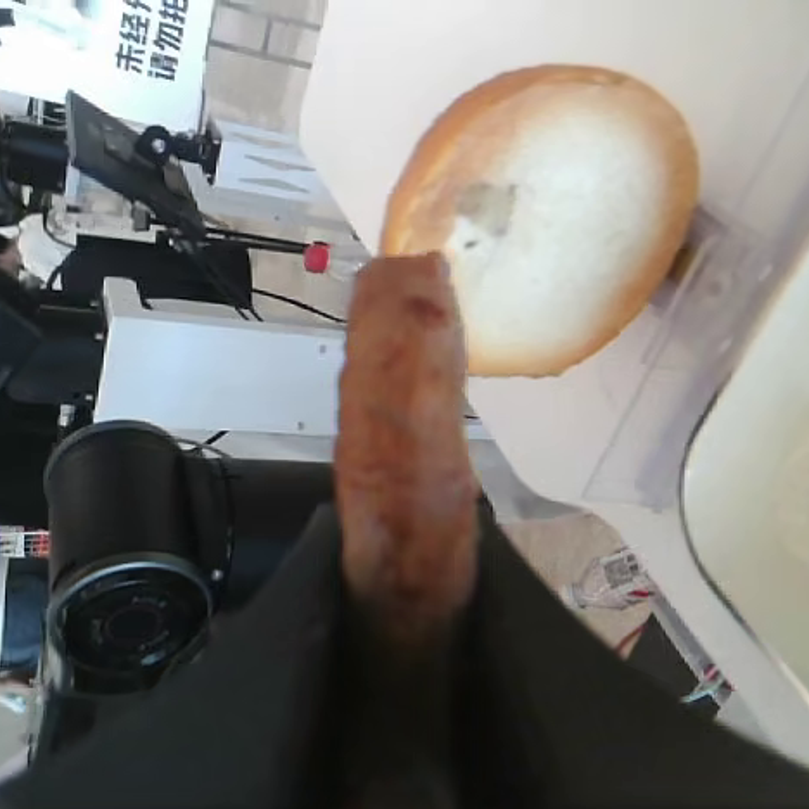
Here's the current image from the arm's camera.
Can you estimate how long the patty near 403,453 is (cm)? 4.7 cm
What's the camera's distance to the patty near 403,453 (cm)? 9.0 cm
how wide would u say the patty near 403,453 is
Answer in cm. 1.4 cm
